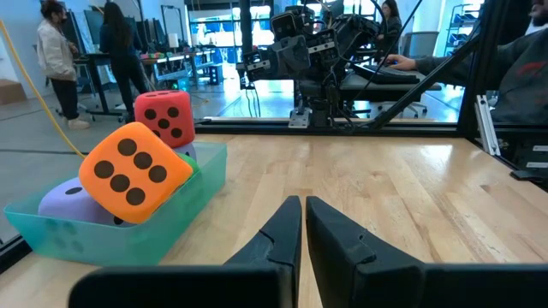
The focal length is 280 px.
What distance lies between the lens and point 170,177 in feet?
0.952

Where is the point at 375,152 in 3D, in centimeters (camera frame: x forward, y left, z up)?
(62.2, -22.3, 1.0)

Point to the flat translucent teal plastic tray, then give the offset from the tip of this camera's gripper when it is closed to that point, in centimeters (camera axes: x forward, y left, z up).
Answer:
(128, 244), offset (17.6, 16.3, -7.2)

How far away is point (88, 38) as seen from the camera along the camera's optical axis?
3696 millimetres

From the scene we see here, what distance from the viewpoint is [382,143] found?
673mm

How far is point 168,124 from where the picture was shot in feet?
1.377

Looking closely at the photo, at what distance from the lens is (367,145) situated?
2.195ft

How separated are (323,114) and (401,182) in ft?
0.996

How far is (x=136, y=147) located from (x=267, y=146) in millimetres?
416

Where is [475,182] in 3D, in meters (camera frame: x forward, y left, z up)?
(0.483, -0.351, -0.045)

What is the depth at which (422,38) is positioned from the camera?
3.681 metres

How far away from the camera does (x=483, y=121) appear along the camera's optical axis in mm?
642

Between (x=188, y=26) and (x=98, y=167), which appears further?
(x=188, y=26)

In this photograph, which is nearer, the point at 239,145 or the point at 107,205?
the point at 107,205

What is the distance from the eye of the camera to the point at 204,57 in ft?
14.072

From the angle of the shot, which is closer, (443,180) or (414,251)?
(414,251)

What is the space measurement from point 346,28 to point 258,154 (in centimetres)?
40.6

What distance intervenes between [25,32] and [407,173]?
5.688 meters
